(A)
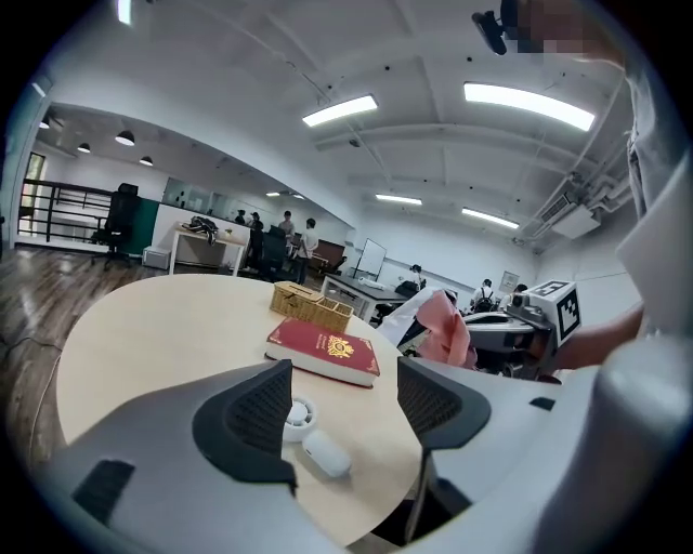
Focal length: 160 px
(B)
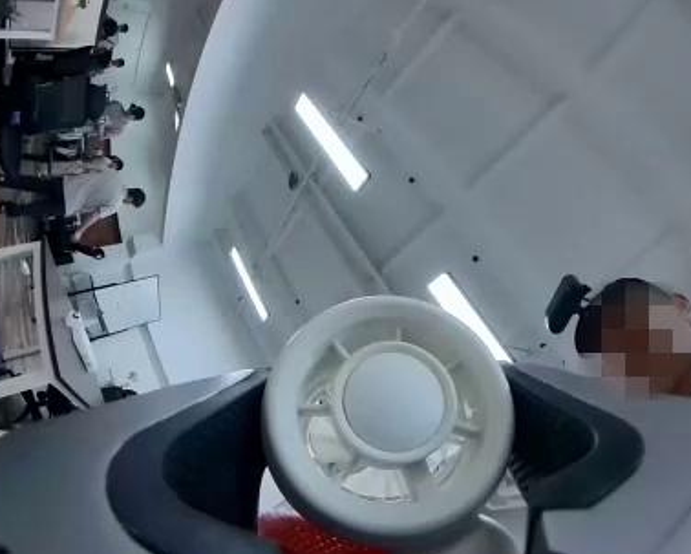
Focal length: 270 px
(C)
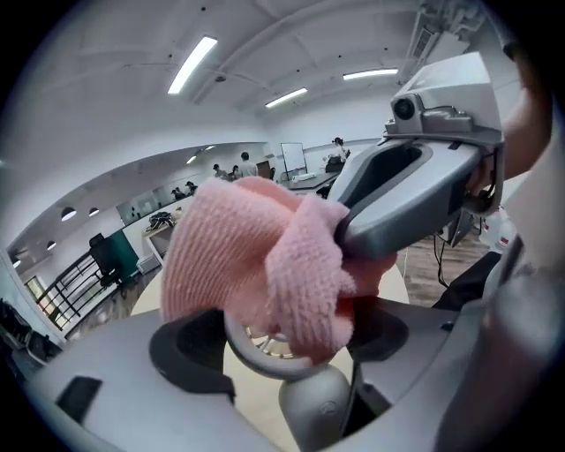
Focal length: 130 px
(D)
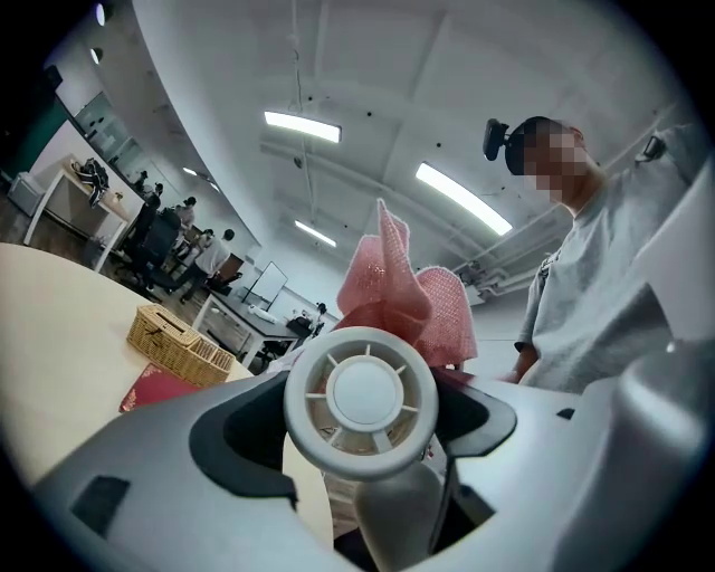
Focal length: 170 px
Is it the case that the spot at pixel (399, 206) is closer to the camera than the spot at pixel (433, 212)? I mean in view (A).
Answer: no
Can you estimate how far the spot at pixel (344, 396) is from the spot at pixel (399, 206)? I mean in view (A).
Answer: Estimated: 540 cm.
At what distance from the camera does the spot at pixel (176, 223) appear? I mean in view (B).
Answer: The depth is 443 cm.
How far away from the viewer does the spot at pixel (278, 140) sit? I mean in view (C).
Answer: It's 451 cm away.
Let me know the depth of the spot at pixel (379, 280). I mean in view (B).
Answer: 322 cm, roughly.
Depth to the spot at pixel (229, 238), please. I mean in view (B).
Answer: It's 516 cm away.
